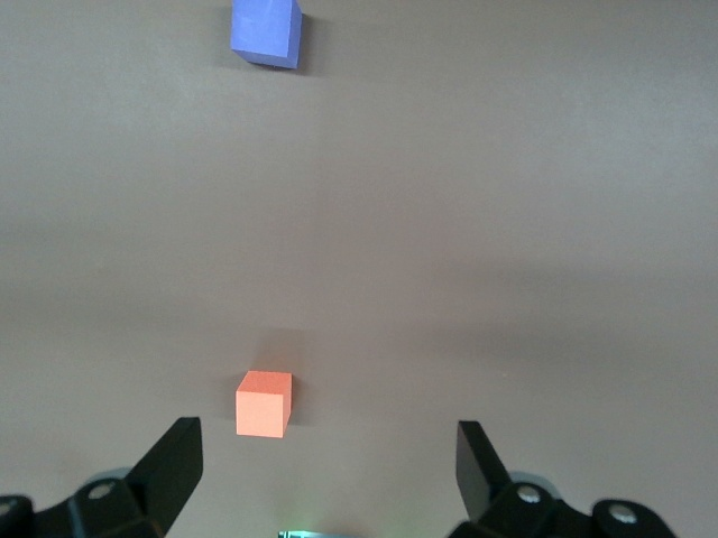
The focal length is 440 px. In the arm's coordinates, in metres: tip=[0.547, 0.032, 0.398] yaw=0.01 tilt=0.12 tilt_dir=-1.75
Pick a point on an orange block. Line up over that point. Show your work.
Orange block: at (263, 391)
Spot straight below the gripper: (356, 246)
Gap right in the image ≈ -0.120 m
Gap up in the image ≈ -0.179 m
Image right, in the arm's axes = (cos(yaw), sin(yaw)) = (cos(0.01), sin(0.01)) = (1.000, 0.010)
Image up, in the arm's axes = (-sin(yaw), cos(yaw)) = (-0.010, 1.000)
Move = gap right * image right + gap up * image up = -0.120 * (1.000, 0.010) + (-0.179) * (-0.010, 1.000) = (-0.118, -0.180) m
New position = tip + move = (0.547, 0.032) + (-0.118, -0.180) = (0.429, -0.148) m
Distance to move = sqrt((-0.118)^2 + (-0.180)^2) = 0.215 m
Lined up already (within 0.02 m)? 0.215 >= 0.02, so no
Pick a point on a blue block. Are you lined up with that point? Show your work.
Blue block: at (265, 25)
Spot straight below the gripper: (356, 246)
Gap right in the image ≈ -0.088 m
Gap up in the image ≈ 0.239 m
Image right, in the arm's axes = (cos(yaw), sin(yaw)) = (cos(0.01), sin(0.01)) = (1.000, 0.010)
Image up, in the arm's axes = (-sin(yaw), cos(yaw)) = (-0.010, 1.000)
Move = gap right * image right + gap up * image up = -0.088 * (1.000, 0.010) + 0.239 * (-0.010, 1.000) = (-0.090, 0.238) m
New position = tip + move = (0.547, 0.032) + (-0.090, 0.238) = (0.457, 0.270) m
Distance to move = sqrt((-0.090)^2 + 0.238^2) = 0.254 m
Lined up (within 0.02 m)? 0.254 >= 0.02, so no
